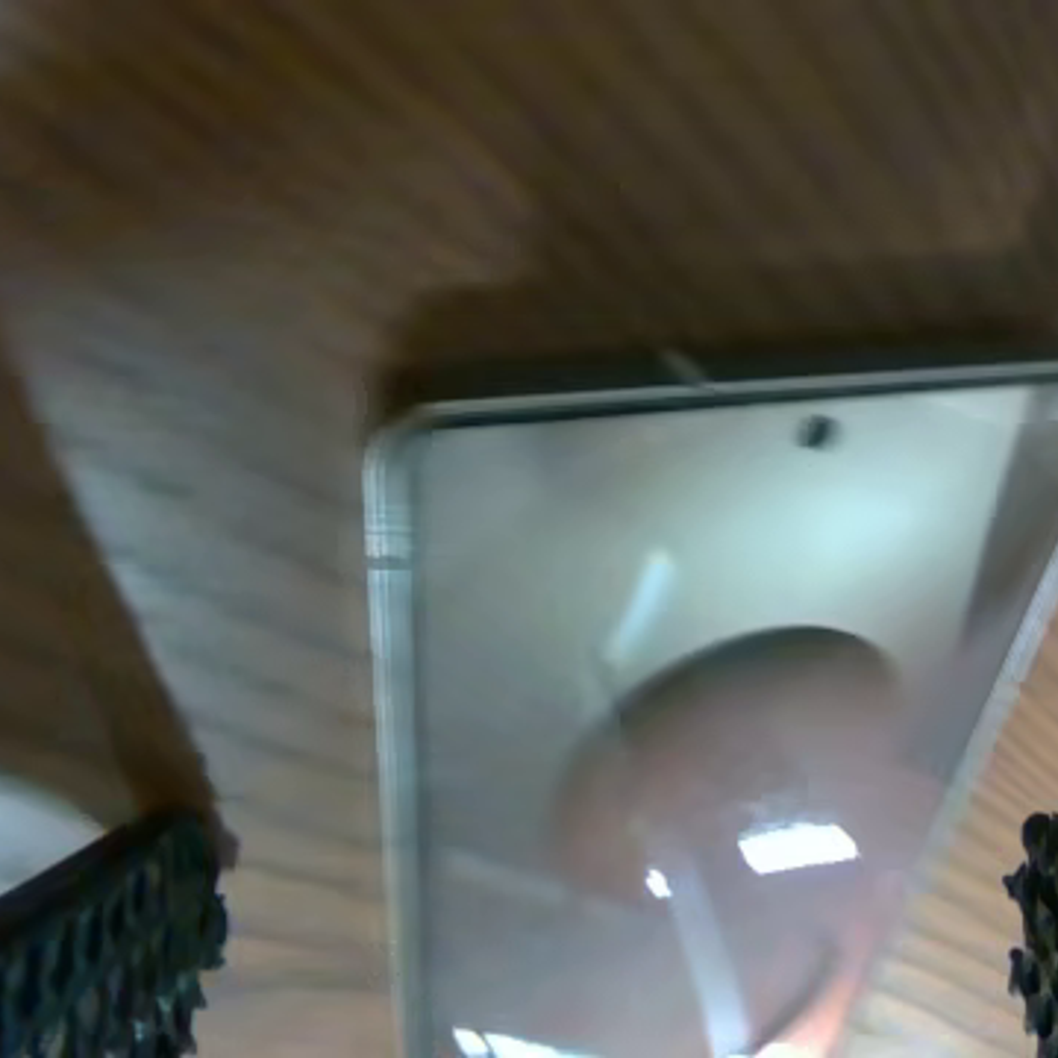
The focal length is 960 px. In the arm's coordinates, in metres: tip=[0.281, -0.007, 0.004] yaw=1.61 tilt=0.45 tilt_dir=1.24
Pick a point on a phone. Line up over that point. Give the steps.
Phone: at (721, 556)
Spot straight below the gripper: (567, 767)
Error right in the image ~ 0.016 m
Error up in the image ~ 0.025 m
Image right, in the arm's axes = (cos(yaw), sin(yaw)) = (cos(1.61), sin(1.61)) = (-0.039, 0.999)
Image up, in the arm's axes = (-sin(yaw), cos(yaw)) = (-0.999, -0.039)
Move = error right * image right + error up * image up = 0.016 * (-0.039, 0.999) + 0.025 * (-0.999, -0.039) = (-0.026, 0.015) m
New position = tip + move = (0.281, -0.007) + (-0.026, 0.015) = (0.255, 0.008) m
Distance to move = sqrt((-0.026)**2 + 0.015**2) = 0.030 m
Lined up before moving (within 0.02 m)? 0.030 >= 0.02, so no
